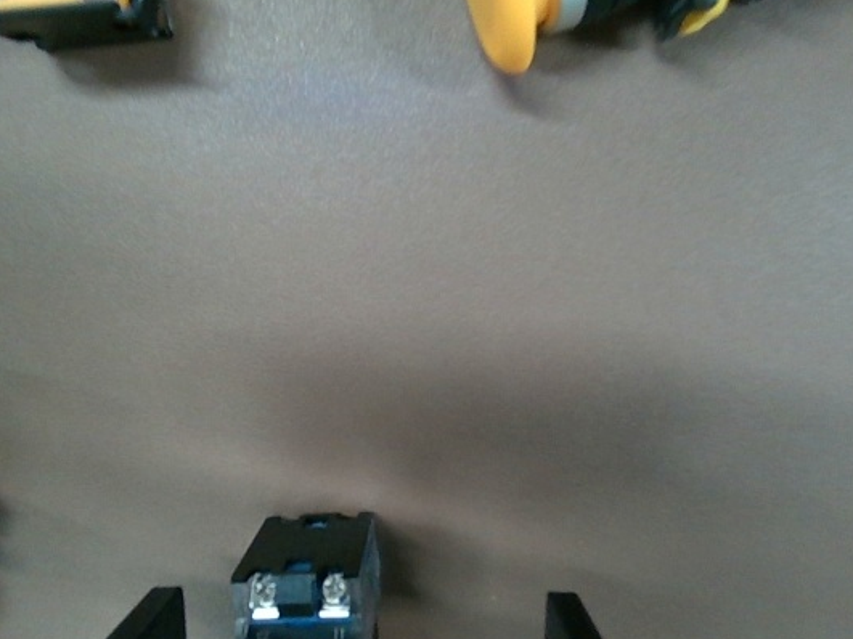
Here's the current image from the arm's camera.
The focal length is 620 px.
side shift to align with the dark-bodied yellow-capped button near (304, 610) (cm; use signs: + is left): 1.4
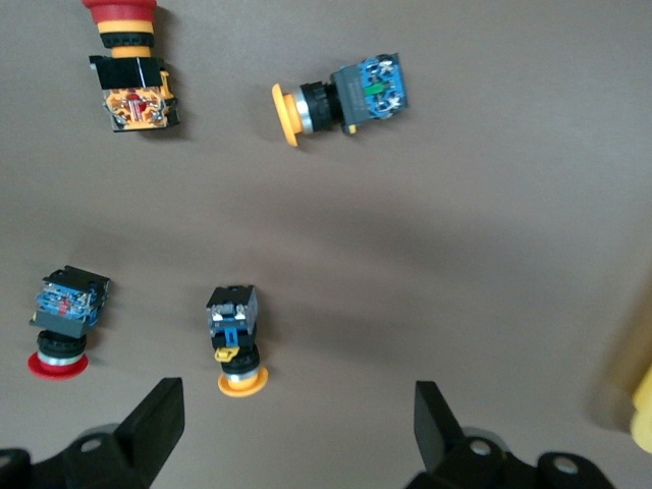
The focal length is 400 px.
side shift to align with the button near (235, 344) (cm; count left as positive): 5.5
